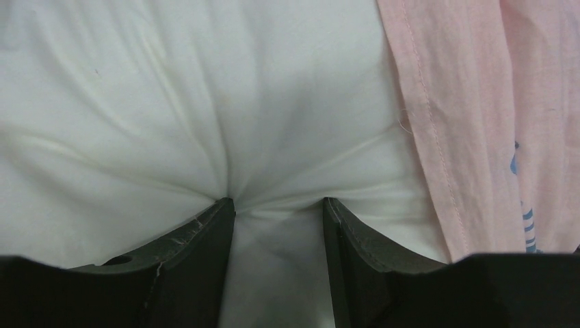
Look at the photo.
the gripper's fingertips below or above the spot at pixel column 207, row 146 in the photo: Below
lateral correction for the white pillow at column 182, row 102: Left 36 mm
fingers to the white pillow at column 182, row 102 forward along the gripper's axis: 13 mm
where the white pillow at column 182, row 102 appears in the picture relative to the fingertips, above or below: Above
